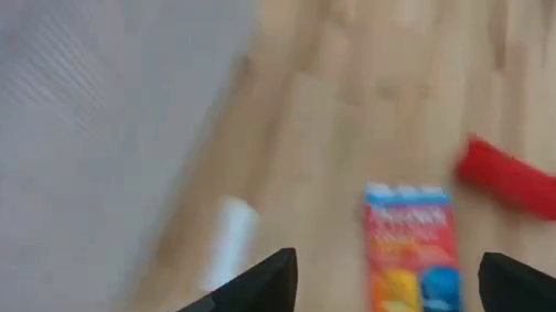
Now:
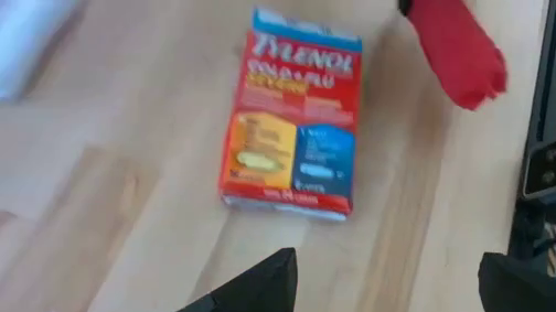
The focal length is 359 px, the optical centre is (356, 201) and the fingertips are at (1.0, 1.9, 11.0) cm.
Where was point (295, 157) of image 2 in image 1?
[419, 297]
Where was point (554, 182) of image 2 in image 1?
out of view
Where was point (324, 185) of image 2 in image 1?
out of view
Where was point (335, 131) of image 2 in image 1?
[443, 271]
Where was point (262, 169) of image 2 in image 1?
out of view
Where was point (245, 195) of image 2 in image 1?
out of view
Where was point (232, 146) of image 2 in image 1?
[375, 298]
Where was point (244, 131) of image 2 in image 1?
[381, 285]
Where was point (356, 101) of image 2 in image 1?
[453, 243]
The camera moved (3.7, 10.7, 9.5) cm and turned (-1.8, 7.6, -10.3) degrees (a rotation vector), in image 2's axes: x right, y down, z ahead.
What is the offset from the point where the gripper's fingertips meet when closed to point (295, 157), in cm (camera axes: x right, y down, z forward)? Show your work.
Same point in image 1: (419, 297)
Lens distortion: small
Corrected for the turn = (419, 297) rotated by (1.8, -7.6, 10.3) degrees = (354, 289)
Disparity in y = 289 - 157 = 132 px
Pixels from centre = 289 - 201 = 88 px
Depth = (focal length × move down - pixels from centre × move ahead) / disparity = (359 × 10.7 - 88 × 9.5) / 132 = (3841.3 - 836) / 132 = 3005.3 / 132 = 22.8 cm
Right of the camera = (x - centre x) × depth / focal length = (295 - 356) × 22.8 / 359 = -3.9 cm
Down from the camera = (y - centre y) × depth / focal length = (157 - 201) × 22.8 / 359 = -2.8 cm
From the fingertips = (right, down, depth) - fingertips = (-3.9, -2.8, 22.8) - (1.0, 1.9, 11.0) = (-4.9, -4.7, 11.8) cm
Between the fingers? no
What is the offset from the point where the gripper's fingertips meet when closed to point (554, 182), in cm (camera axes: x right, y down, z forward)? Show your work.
Same point in image 1: out of view, so can't triangulate
Estimated depth ≈ 24.1 cm
Right of the camera ≈ 13.5 cm
Down from the camera ≈ -1.3 cm
From the fingertips = (right, down, depth) - fingertips = (13.5, -1.3, 24.1) - (1.0, 1.9, 11.0) = (12.5, -3.2, 13.1) cm
Between the fingers? no
